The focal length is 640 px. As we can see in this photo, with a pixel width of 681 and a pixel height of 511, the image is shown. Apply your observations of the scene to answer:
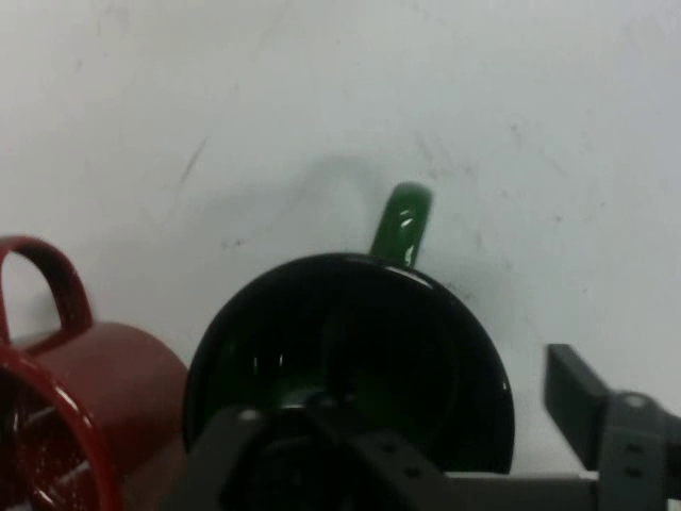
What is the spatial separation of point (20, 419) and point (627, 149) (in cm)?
26.5

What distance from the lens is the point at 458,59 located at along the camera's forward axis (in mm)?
252

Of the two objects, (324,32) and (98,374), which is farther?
(324,32)

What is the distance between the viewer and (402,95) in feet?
0.837

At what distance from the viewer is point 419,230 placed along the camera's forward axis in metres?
0.254

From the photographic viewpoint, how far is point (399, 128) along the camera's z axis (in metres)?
0.256

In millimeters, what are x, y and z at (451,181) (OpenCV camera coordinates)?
(44, -29, 254)

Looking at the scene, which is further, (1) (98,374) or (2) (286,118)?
(2) (286,118)

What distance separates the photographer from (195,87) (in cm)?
26.5

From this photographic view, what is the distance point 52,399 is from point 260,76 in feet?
0.483

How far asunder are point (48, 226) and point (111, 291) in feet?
0.127

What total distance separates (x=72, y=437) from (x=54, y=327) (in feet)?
0.153

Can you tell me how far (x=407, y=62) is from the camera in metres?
0.255

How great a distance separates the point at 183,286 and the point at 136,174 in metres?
0.051

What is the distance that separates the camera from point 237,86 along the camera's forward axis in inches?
10.36

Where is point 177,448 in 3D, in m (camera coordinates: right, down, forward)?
(-0.057, 0.068, 0.227)

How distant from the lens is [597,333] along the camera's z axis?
9.83 inches

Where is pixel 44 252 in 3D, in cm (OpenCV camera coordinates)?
(-11.5, -0.1, 25.1)

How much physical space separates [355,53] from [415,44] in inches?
0.93

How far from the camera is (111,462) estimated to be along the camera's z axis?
0.180 meters
